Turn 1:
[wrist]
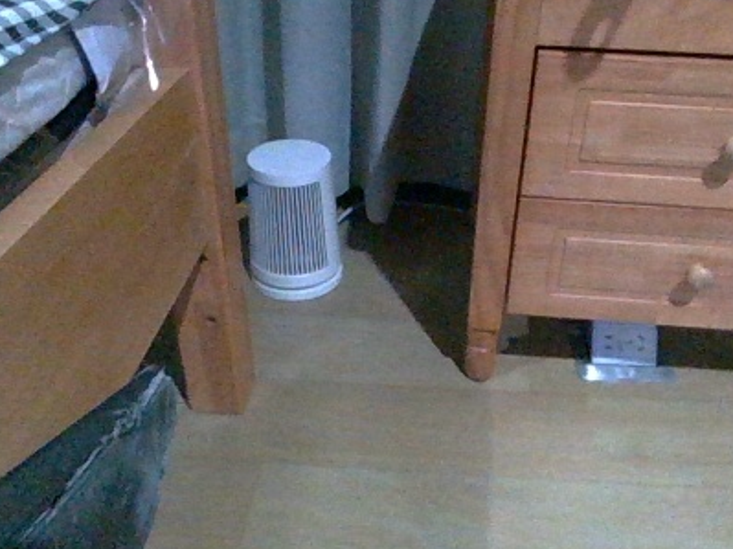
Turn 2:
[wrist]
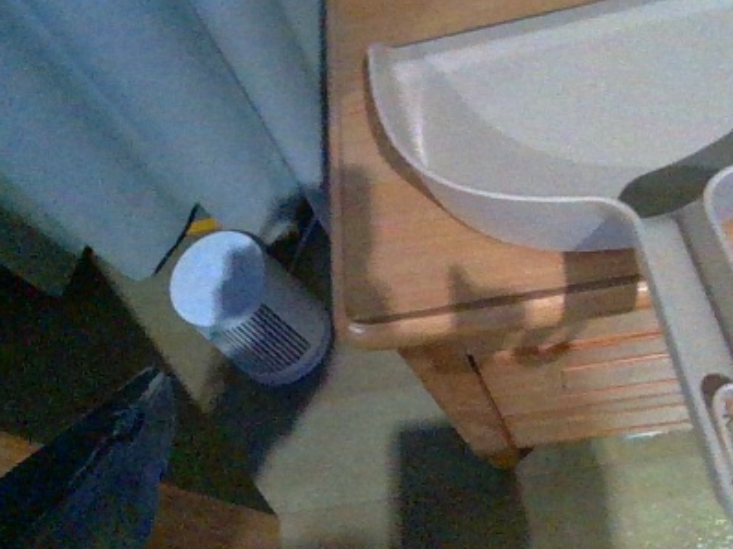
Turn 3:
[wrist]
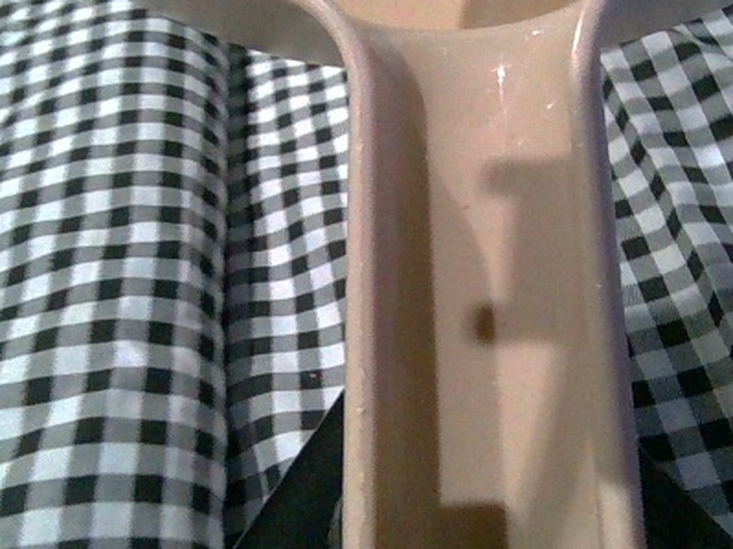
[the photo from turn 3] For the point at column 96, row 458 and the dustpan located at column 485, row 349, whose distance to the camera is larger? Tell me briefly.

The point at column 96, row 458 lies farther out.

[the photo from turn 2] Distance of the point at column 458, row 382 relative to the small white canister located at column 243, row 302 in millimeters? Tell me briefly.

Looks like 346 mm.

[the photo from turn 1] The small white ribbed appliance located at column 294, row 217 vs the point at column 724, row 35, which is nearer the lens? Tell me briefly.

The point at column 724, row 35 is the nearer one.

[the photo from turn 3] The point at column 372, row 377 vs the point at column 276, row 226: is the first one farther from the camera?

No

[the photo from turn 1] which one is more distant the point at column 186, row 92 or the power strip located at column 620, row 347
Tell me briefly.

The power strip located at column 620, row 347, I'd say.

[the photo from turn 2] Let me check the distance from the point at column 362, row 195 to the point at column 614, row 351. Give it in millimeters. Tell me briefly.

The distance is about 178 mm.

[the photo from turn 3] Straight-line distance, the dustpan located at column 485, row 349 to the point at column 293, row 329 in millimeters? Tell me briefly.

Around 250 mm.

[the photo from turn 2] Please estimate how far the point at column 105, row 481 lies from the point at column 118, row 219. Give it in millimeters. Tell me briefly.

About 815 mm.

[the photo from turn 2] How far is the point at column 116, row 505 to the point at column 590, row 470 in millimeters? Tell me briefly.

That's roughly 738 mm.

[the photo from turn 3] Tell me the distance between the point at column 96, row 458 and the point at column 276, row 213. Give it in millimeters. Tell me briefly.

About 163 mm apart.

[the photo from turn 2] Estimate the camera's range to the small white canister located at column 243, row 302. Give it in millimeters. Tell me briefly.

Depth: 763 mm.

